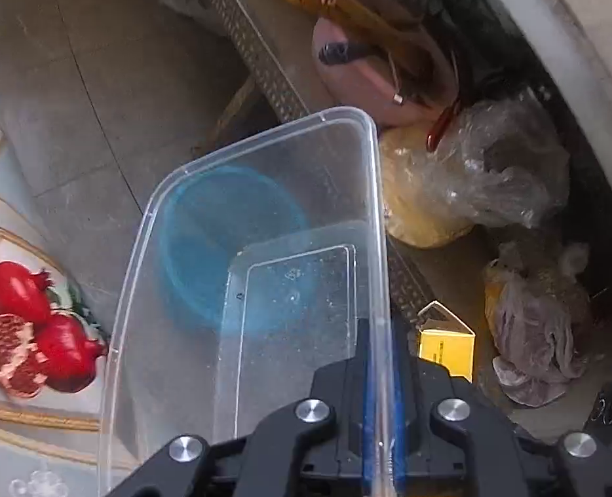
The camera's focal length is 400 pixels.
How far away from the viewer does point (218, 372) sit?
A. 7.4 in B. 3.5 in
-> A. 7.4 in
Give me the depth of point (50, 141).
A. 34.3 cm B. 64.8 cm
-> B. 64.8 cm
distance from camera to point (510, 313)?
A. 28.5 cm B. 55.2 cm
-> B. 55.2 cm
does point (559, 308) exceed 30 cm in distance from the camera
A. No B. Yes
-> B. Yes
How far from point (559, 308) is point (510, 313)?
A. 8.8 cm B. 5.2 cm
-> A. 8.8 cm
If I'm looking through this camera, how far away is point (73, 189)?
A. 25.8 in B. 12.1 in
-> A. 25.8 in
